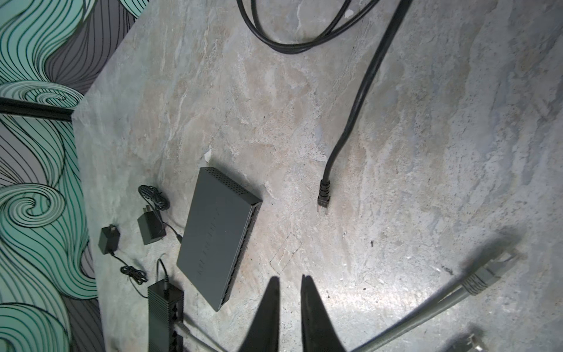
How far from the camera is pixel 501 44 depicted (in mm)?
144

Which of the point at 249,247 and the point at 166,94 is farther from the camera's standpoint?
the point at 166,94

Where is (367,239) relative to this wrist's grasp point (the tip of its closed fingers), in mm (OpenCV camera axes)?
(77, 11, 101)

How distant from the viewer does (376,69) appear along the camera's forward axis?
0.601 feet

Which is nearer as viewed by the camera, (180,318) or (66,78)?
(180,318)

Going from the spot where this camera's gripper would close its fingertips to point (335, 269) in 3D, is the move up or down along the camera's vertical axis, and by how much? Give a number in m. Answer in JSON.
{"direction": "down", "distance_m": 0.046}

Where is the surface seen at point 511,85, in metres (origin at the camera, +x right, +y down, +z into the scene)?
(0.160, -0.059, 0.142)

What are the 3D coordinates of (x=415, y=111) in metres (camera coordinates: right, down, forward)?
(0.108, -0.050, 0.172)

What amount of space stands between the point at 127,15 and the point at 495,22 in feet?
1.956

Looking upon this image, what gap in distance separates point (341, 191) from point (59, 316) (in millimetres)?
811

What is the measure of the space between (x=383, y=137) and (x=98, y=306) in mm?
868

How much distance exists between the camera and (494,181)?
0.149 meters

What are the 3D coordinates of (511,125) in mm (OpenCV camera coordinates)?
(160, -33, 143)

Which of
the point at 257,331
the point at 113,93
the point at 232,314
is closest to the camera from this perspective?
the point at 257,331

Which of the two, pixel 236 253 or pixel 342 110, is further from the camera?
pixel 236 253

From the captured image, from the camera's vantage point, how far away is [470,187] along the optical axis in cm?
15.6

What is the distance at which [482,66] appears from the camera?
0.491 ft

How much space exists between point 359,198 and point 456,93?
11.2 cm

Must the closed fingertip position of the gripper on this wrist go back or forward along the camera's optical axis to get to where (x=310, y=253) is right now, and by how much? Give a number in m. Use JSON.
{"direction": "forward", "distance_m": 0.132}

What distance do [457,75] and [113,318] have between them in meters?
0.800

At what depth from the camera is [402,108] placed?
17.7 centimetres

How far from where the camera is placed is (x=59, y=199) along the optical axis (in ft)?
1.902

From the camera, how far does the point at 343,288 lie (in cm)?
20.8

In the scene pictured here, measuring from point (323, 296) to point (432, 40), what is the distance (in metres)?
0.251

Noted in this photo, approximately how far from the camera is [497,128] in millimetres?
147

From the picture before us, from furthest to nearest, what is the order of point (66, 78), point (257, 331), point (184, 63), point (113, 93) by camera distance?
point (66, 78) → point (113, 93) → point (184, 63) → point (257, 331)

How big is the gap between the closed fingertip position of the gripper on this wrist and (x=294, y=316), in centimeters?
18.3
